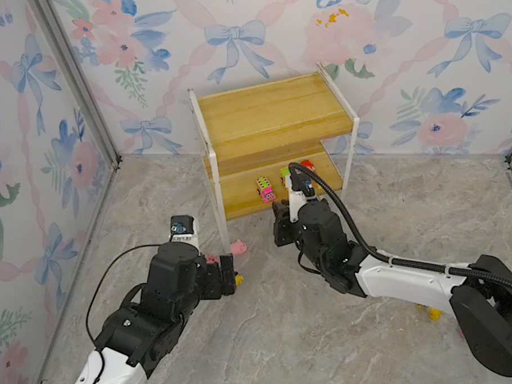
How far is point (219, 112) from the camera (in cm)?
85.7
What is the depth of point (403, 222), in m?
1.097
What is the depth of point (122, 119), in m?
1.165
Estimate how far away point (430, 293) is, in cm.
56.6
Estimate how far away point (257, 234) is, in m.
1.070
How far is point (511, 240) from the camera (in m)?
1.057
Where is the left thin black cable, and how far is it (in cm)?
(103, 360), 49.7 cm
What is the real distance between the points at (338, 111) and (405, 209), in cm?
39.3
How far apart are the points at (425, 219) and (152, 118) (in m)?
0.791
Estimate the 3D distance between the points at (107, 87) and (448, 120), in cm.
92.4
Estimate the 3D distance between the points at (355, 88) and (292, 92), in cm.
25.7
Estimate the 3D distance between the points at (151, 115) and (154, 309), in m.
0.725
